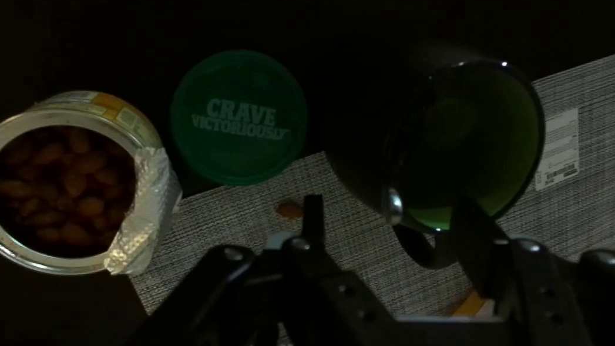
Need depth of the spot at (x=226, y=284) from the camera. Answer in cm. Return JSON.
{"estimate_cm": 10.4}
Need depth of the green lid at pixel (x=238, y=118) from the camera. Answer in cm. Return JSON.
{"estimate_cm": 27.2}
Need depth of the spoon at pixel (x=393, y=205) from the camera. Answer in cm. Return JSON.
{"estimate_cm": 14.7}
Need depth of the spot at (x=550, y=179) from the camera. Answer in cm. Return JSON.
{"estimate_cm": 36.3}
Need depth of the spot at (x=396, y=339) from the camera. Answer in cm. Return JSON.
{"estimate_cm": 7.8}
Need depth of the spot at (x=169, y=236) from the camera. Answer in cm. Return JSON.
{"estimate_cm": 28.9}
